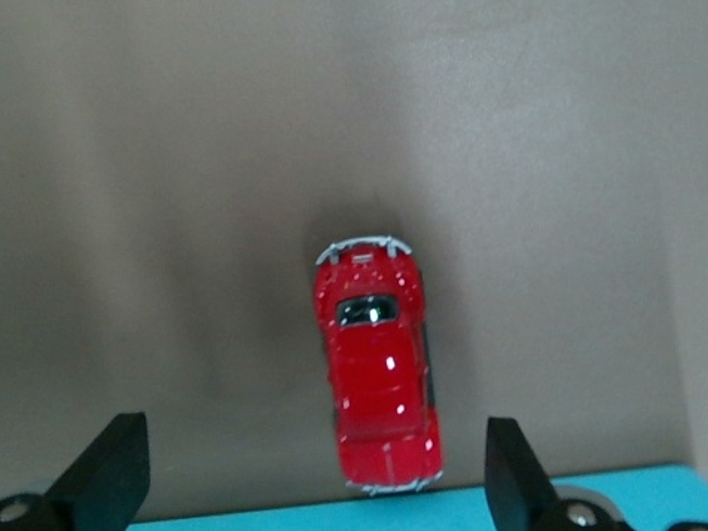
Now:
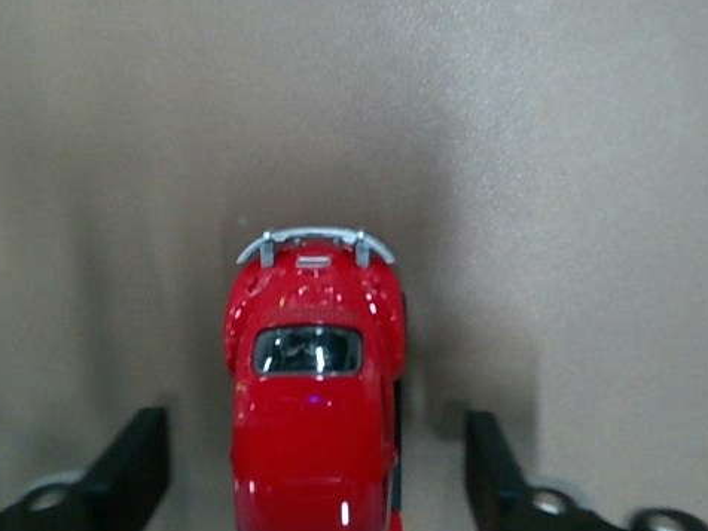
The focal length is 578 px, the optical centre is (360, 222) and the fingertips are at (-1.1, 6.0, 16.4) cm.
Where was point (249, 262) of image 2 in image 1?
[323, 263]
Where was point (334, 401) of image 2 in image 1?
[386, 335]
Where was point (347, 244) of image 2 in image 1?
[381, 245]
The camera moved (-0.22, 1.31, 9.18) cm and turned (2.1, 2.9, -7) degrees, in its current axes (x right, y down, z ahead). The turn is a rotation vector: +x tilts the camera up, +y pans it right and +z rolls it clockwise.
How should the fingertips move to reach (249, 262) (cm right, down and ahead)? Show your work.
In image 1: (323, 263)
Lens distortion: small
With the camera's turn undone = (323, 263) rotated by (-2.1, -2.9, 7) degrees = (287, 278)
Disparity in x = 287 − 249 = 38 px
Pixels from centre = 287 − 360 = -73 px
Depth = (focal length × move right − pixels from centre × move ahead) ÷ disparity = (578 × (-0.22) − (-73) × 9.18) ÷ 38 = (-127.16 − (-670.14)) ÷ 38 = 542.98 ÷ 38 = 14.3 cm
Right of the camera = (x − centre x) × depth ÷ focal length = (249 − 360) × 14.3 ÷ 578 = -2.7 cm
Down from the camera = (y − centre y) × depth ÷ focal length = (262 − 222) × 14.3 ÷ 578 = 1.0 cm
From the fingertips = (right, down, depth) − fingertips = (-2.7, 1.0, 14.3) − (-1.1, 6.0, 16.4) = (-1.6, -5.0, -2.1) cm
Between the fingers? no
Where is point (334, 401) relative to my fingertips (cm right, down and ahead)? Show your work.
In image 1: (386, 335)
Lens distortion: small
With the camera's turn undone = (386, 335) rotated by (-2.1, -2.9, 7) degrees = (342, 358)
Disparity in y = 358 − 401 = -43 px
Pixels from centre = 358 − 222 = 136 px
Depth = (focal length × move down − pixels from centre × move ahead) ÷ disparity = (578 × 1.31 − 136 × 9.18) ÷ (-43) = (757.18 − 1248.48) ÷ (-43) = -491.3 ÷ (-43) = 11.4 cm
Right of the camera = (x − centre x) × depth ÷ focal length = (334 − 360) × 11.4 ÷ 578 = -0.5 cm
Down from the camera = (y − centre y) × depth ÷ focal length = (401 − 222) × 11.4 ÷ 578 = 3.5 cm
From the fingertips = (right, down, depth) − fingertips = (-0.5, 3.5, 11.4) − (-1.1, 6.0, 16.4) = (0.6, -2.5, -5.0) cm
Between the fingers? no
